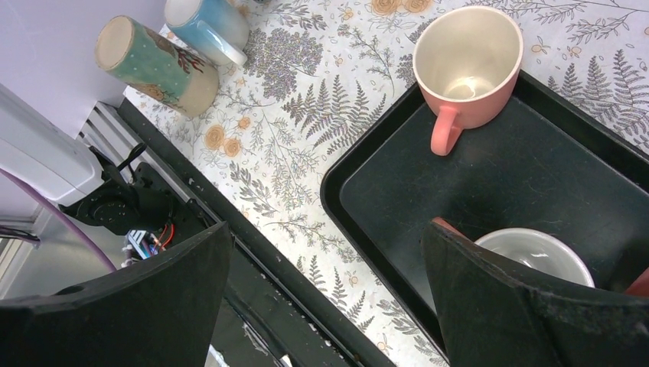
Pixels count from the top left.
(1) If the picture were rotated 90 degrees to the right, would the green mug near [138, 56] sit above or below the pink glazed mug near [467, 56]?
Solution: above
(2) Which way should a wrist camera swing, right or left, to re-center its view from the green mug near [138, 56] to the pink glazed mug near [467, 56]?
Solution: right
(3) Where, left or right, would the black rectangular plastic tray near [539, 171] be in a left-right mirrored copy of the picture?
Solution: left
